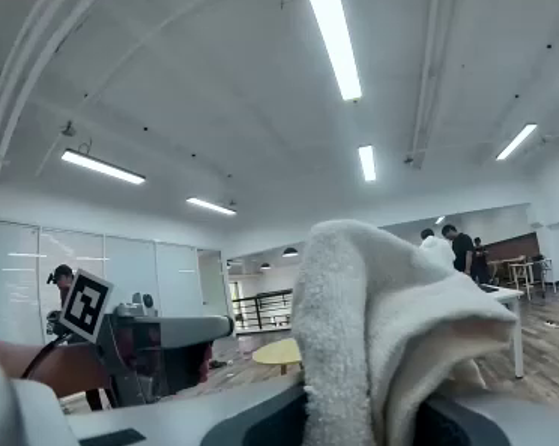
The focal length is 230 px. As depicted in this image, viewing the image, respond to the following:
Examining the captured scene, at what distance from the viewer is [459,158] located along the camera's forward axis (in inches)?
164.26

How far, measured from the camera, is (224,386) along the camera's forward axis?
2.574 m

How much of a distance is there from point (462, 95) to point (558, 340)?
3.608m

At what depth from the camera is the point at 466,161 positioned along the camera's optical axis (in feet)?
13.692

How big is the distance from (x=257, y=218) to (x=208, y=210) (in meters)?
1.311

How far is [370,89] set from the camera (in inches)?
114.70

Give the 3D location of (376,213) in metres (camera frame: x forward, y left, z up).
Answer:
(4.952, -2.205, 0.256)

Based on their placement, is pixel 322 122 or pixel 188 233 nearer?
pixel 322 122

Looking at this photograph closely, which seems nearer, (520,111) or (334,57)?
(334,57)

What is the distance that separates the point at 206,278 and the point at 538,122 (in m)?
8.336

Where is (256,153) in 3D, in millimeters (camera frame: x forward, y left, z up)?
(4648, 487, 1358)

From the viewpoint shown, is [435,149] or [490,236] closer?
[435,149]

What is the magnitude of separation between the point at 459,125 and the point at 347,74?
2905mm

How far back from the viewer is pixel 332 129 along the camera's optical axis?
12.817 feet

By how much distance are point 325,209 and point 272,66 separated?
3.450 meters

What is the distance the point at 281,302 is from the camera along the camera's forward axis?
581.4 cm

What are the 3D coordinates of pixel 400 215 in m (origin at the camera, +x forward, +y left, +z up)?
(4.695, -2.710, 0.239)

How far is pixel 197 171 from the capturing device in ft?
16.014

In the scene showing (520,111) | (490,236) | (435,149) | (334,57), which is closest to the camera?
(334,57)

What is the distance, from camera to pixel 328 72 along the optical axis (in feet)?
9.098

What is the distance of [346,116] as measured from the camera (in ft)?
11.623

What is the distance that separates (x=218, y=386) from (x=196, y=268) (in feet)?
10.930

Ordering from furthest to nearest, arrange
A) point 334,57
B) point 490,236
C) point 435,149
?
1. point 490,236
2. point 435,149
3. point 334,57
